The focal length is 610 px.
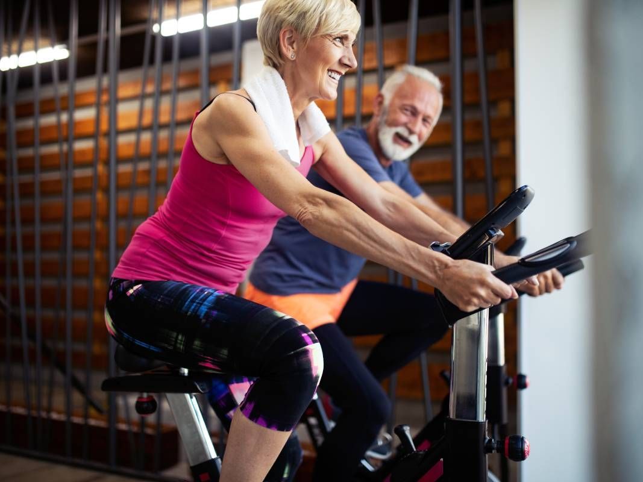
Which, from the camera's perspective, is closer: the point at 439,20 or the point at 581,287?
the point at 581,287

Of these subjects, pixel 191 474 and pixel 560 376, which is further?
pixel 560 376

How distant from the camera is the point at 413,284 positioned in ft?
8.10

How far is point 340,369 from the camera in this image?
144cm

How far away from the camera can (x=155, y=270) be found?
48.6 inches

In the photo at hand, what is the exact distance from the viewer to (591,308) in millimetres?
344

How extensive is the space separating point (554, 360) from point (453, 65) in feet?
3.70

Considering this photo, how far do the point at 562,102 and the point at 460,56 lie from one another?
15.9 inches

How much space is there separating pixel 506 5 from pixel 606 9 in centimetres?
379

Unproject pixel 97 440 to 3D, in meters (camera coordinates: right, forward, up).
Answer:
(-1.08, 2.96, -0.96)

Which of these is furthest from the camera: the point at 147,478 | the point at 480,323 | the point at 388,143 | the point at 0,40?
the point at 0,40

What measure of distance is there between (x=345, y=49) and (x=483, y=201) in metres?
2.72

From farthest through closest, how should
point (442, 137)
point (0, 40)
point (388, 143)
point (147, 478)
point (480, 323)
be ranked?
point (442, 137), point (0, 40), point (147, 478), point (388, 143), point (480, 323)

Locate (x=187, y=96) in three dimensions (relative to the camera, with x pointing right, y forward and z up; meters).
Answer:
(-1.08, 4.94, 1.17)

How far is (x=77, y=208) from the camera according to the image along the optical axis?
5448 millimetres

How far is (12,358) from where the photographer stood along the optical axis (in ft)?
19.0

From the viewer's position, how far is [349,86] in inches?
167

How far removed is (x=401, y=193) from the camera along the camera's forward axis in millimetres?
1675

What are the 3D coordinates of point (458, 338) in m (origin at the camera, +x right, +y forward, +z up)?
(0.24, 1.07, -0.17)

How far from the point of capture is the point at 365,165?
1622mm

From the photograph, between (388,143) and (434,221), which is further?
(388,143)

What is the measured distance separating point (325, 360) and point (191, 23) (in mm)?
3084

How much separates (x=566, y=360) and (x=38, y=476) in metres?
2.25
